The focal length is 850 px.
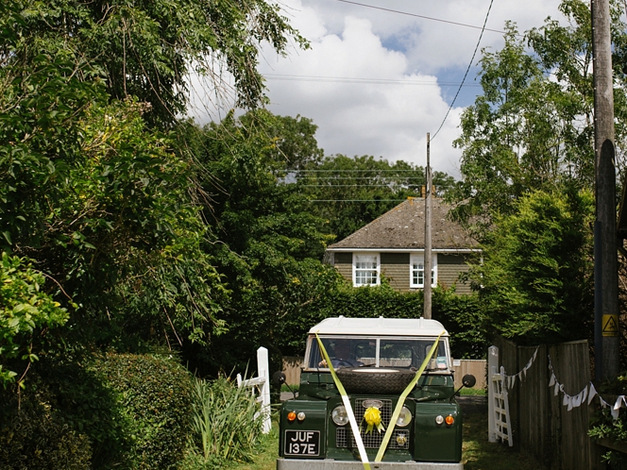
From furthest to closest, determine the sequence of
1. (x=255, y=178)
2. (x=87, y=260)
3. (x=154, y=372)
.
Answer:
(x=255, y=178) > (x=154, y=372) > (x=87, y=260)

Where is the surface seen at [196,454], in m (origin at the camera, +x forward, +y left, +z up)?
(12.34, 1.65, -3.12)

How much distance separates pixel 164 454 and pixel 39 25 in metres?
6.21

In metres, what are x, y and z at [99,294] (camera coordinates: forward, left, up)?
(6.55, 1.60, -0.45)

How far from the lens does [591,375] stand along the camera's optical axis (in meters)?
10.1

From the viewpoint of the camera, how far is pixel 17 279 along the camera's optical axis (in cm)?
459

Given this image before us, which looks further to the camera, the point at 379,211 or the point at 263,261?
the point at 379,211

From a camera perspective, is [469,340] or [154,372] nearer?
[154,372]

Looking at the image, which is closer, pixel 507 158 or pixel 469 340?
pixel 507 158

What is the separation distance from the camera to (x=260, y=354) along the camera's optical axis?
52.3ft

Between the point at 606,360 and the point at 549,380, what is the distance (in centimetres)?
289

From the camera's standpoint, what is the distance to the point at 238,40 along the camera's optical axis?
13.8 meters

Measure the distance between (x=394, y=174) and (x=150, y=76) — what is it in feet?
184

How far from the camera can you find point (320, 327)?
34.2 feet

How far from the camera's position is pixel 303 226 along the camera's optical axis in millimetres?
21332

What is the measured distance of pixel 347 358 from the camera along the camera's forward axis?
10.1 metres

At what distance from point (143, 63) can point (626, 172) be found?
742 centimetres

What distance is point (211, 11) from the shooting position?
13648 millimetres

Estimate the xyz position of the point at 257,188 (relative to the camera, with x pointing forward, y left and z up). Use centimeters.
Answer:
(2065, 134, 113)

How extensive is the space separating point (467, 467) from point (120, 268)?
8.25m

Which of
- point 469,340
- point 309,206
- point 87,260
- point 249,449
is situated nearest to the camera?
point 87,260

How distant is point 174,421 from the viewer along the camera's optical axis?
1080 cm

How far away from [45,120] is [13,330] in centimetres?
160
